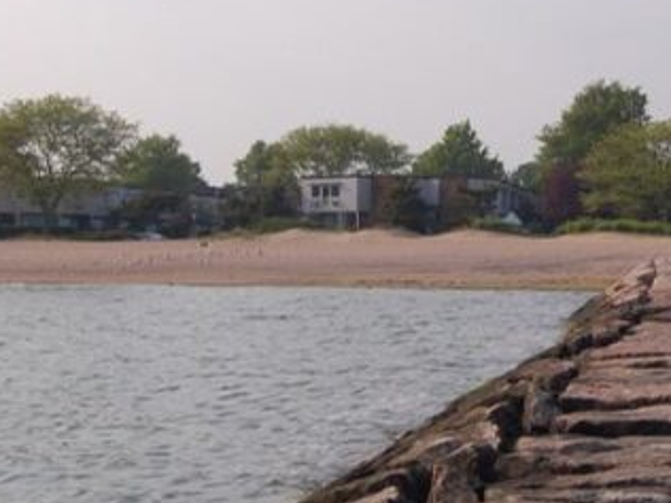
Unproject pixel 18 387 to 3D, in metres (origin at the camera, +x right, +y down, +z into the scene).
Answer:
(-3.56, 1.54, 18.74)

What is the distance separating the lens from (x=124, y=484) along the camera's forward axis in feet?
37.4

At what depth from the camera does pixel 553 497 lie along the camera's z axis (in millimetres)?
5921

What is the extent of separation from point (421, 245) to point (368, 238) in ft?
13.1

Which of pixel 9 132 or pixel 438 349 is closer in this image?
pixel 438 349

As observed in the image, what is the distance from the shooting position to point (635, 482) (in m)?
6.11

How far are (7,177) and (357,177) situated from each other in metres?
18.9

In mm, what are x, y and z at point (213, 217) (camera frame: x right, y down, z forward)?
(-6013, -1726, 80947)

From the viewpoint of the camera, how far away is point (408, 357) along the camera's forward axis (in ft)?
68.2

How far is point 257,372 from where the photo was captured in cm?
1923

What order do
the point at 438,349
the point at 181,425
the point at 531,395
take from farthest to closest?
the point at 438,349, the point at 181,425, the point at 531,395

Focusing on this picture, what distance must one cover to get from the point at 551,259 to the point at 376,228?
21.7 m

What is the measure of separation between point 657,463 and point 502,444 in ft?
3.05

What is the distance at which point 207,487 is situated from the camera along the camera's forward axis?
11.1m

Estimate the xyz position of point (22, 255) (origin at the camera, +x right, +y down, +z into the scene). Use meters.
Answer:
(-9.67, 0.11, 51.36)

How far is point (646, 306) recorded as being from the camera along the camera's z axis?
16.6m

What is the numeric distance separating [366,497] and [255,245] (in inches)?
1905

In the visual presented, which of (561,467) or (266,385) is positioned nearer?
(561,467)

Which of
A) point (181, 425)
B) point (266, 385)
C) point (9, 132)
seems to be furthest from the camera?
point (9, 132)

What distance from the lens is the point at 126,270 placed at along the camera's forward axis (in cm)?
4593

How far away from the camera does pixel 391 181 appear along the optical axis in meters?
76.6

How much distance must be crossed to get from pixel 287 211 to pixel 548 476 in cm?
7428

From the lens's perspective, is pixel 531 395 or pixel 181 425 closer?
pixel 531 395
